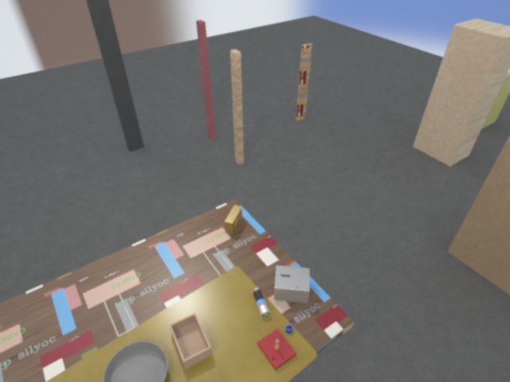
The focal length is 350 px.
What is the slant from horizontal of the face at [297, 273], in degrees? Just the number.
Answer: 0
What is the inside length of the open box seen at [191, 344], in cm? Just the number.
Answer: 8.5
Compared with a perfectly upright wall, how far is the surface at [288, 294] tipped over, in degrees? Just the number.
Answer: 0
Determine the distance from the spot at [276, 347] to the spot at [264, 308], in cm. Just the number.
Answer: 9.6
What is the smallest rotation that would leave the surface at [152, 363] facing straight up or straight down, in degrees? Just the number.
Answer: 0
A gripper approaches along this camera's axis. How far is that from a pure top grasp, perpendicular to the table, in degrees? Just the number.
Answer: 50
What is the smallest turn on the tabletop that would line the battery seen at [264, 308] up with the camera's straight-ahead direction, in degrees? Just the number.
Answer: 19
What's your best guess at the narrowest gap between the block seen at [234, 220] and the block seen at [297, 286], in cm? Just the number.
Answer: 19.1
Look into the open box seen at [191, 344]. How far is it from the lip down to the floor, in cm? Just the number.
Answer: 2.8
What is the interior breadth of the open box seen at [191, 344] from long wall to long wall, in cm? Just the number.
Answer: 5.4
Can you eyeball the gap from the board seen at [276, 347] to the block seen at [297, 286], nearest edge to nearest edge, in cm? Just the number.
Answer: 8.0
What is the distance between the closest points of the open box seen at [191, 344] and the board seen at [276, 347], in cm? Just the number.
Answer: 9.9
